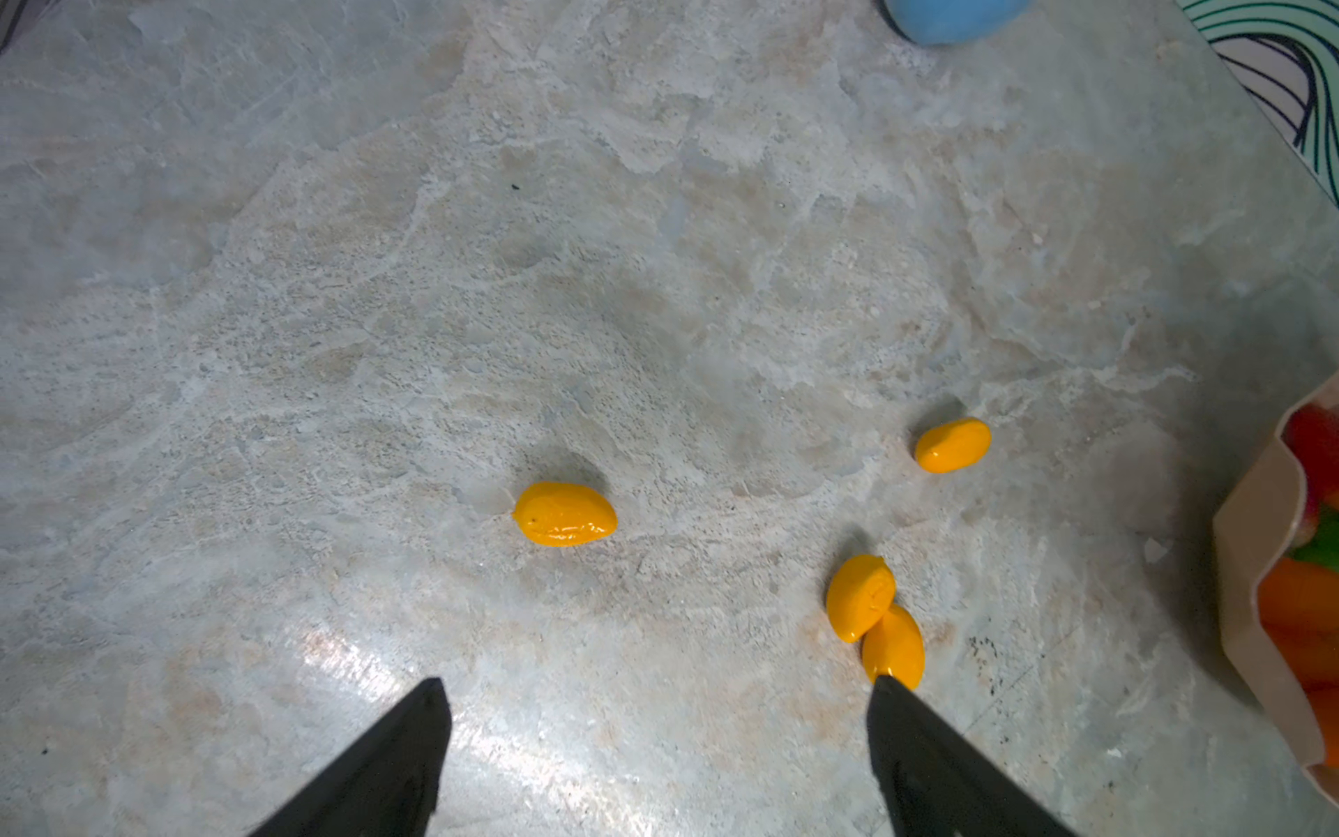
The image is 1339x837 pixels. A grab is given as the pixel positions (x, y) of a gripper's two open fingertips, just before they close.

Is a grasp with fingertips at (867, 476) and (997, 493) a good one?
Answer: No

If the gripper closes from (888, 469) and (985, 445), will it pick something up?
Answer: Yes

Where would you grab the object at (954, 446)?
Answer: [[926, 402], [946, 489]]

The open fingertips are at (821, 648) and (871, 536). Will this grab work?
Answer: Yes

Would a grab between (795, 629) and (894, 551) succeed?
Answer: Yes

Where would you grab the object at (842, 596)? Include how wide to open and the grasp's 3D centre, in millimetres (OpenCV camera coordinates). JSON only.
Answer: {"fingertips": [[812, 677], [880, 512]], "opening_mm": 80, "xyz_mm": [90, 72, 224]}

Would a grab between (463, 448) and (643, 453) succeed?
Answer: No

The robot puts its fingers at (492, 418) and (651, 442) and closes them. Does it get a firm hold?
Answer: No

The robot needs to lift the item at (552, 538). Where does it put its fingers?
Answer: [[561, 565], [565, 455]]

